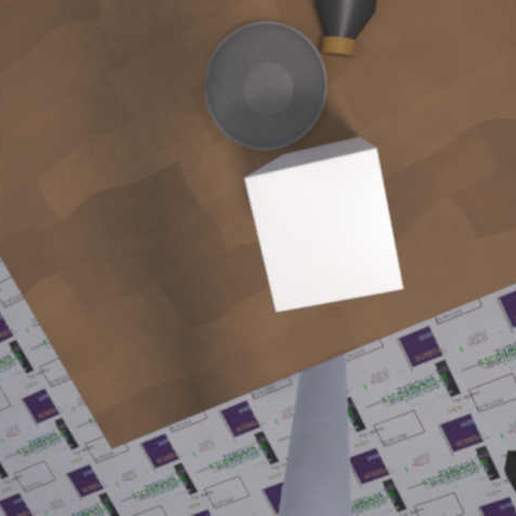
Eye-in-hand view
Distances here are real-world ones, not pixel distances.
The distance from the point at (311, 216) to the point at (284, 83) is 27 cm.
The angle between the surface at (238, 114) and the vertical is 53°.
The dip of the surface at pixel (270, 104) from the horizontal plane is 0°.
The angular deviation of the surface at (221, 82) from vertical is 49°.
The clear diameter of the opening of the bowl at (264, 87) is 11 cm.
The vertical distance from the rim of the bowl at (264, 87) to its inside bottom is 3 cm.
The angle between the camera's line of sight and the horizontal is 75°.
